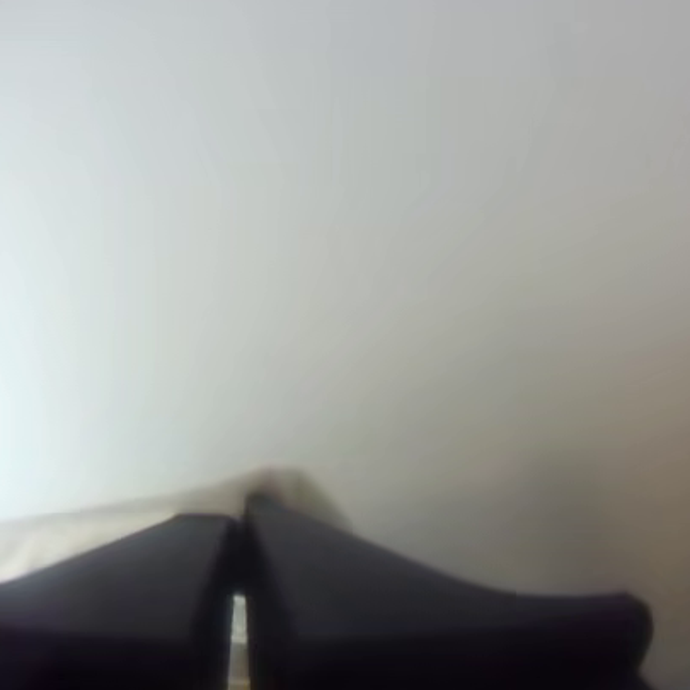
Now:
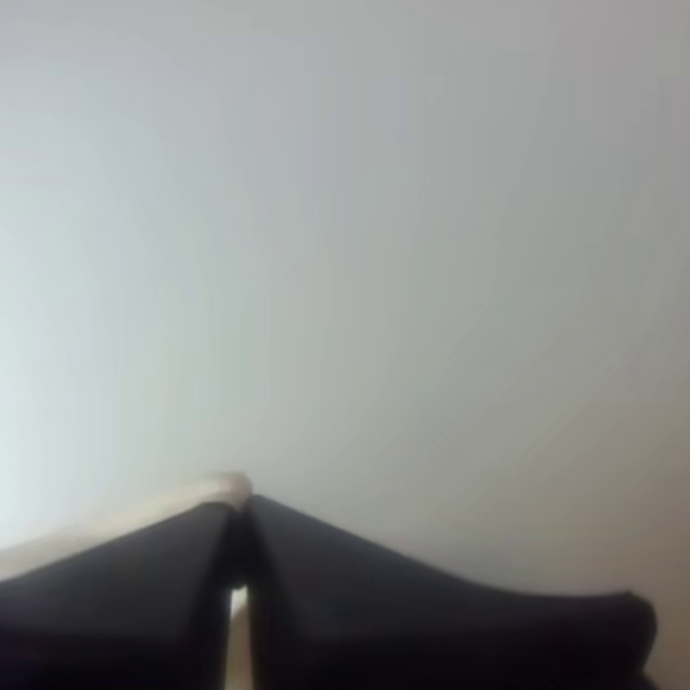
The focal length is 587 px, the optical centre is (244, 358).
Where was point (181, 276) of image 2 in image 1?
[217, 149]
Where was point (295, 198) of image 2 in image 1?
[344, 46]
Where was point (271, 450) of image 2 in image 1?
[339, 348]
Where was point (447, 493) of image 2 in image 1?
[552, 391]
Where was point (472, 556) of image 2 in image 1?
[584, 469]
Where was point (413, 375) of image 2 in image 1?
[504, 246]
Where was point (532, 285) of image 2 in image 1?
[634, 135]
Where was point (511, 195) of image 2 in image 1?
[597, 31]
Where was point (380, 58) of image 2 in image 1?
out of view
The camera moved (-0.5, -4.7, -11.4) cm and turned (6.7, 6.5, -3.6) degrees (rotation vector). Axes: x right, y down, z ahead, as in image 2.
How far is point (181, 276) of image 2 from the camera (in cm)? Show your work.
Same point in image 1: (217, 149)
Lens distortion: too large to triangulate
Estimated depth ≈ 67.3 cm
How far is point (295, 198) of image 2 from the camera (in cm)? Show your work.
Same point in image 1: (344, 46)
Lens distortion: too large to triangulate
Estimated depth ≈ 63.1 cm
